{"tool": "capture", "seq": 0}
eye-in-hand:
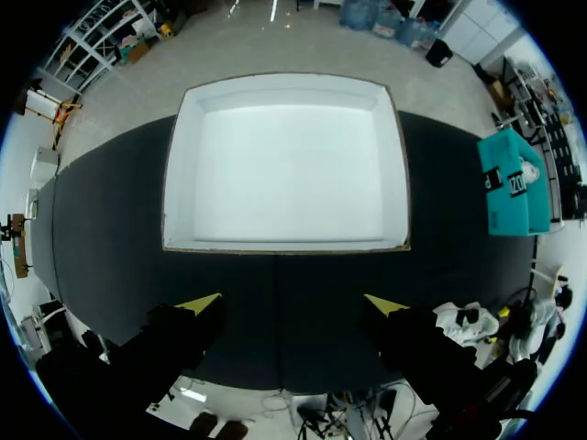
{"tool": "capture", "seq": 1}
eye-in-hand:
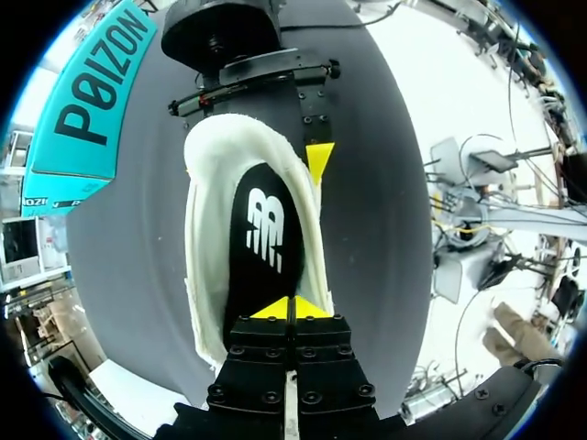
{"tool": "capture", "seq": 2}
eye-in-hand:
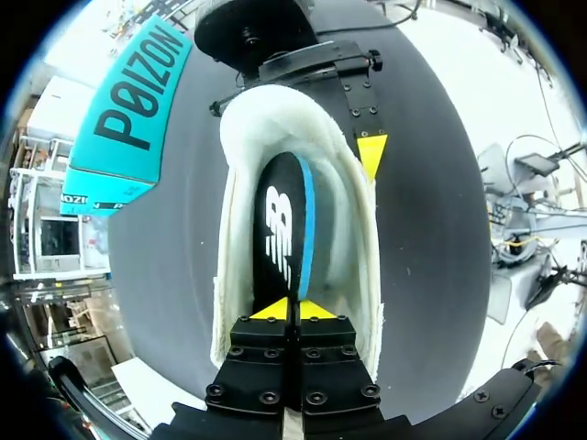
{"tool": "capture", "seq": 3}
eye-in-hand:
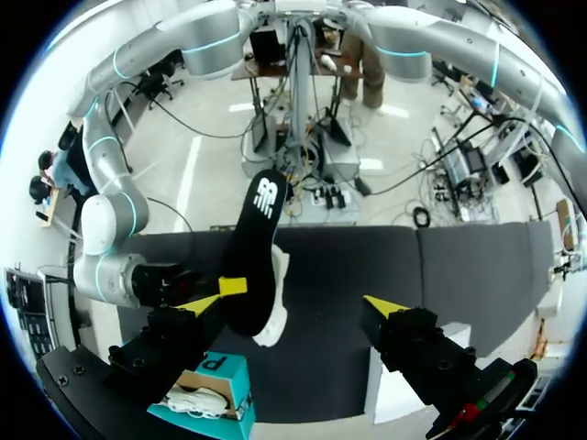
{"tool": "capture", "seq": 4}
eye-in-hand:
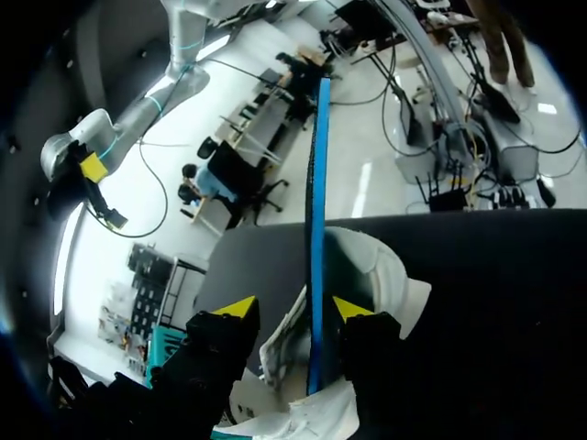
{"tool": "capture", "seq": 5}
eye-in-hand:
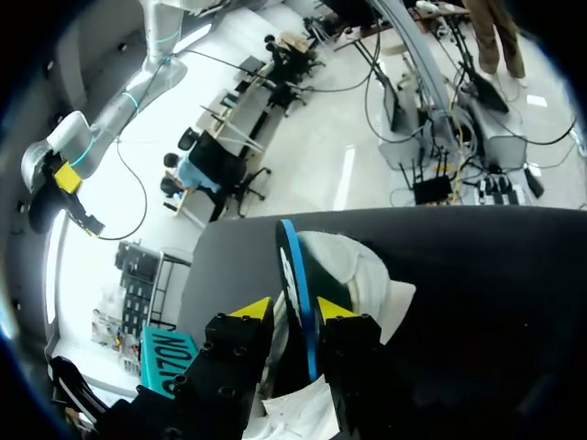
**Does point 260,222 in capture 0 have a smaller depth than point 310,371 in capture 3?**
Yes

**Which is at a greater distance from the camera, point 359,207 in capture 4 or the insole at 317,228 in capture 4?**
Point 359,207 in capture 4

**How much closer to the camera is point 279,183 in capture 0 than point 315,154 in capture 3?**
89.5 centimetres

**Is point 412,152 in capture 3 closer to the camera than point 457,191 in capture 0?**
No

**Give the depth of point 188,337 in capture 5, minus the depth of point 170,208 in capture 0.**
19.6 centimetres

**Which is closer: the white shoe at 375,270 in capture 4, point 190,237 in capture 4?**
The white shoe at 375,270 in capture 4

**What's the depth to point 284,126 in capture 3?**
135.3 centimetres

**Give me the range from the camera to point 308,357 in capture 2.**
6.4 centimetres

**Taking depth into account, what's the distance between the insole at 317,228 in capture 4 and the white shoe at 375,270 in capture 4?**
5.8 centimetres

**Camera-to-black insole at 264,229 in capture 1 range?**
14.0 centimetres

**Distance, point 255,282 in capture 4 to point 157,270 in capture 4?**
235.7 centimetres

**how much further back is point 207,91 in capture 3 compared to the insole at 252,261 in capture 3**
163.5 centimetres

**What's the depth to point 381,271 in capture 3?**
55.2 centimetres

